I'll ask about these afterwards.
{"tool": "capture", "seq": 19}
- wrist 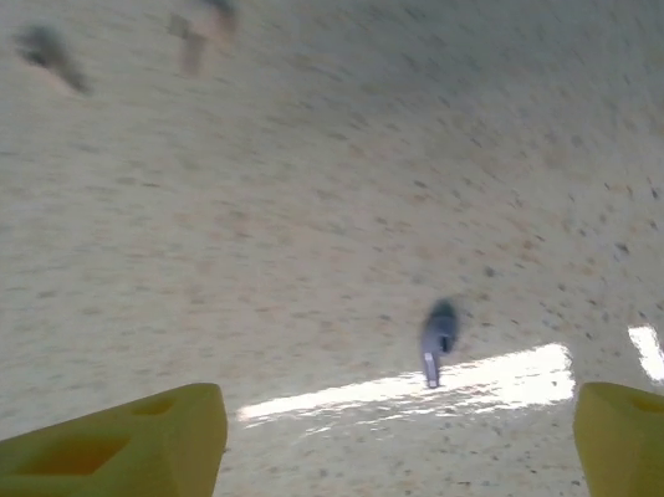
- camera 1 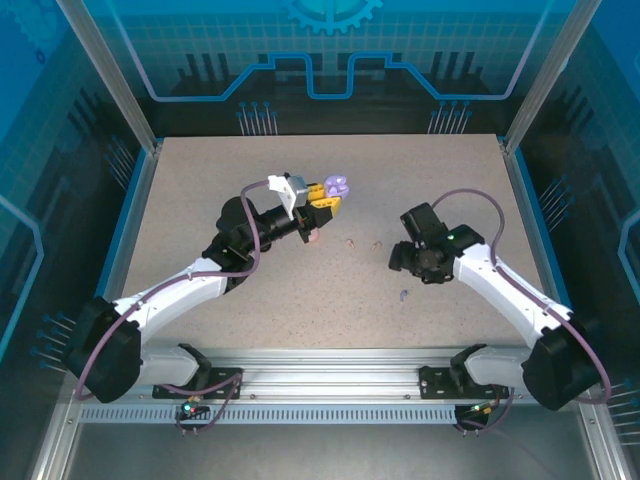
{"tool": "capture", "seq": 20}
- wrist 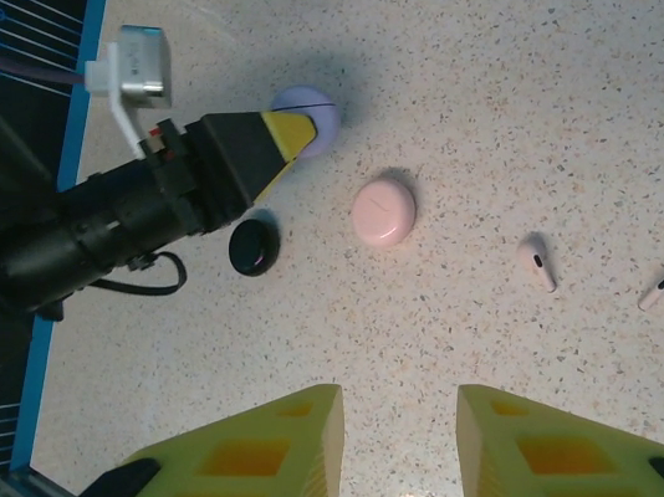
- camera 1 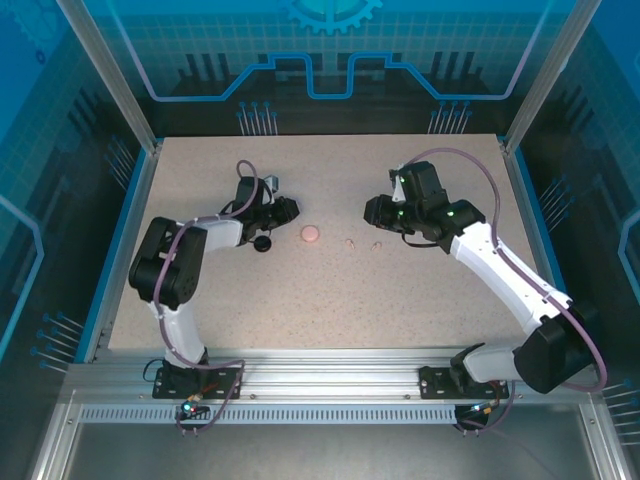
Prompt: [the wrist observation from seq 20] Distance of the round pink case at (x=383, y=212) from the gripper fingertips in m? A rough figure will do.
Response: 0.25m.

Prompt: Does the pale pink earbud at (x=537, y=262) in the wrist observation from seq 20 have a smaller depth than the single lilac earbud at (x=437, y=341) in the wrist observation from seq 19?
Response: No.

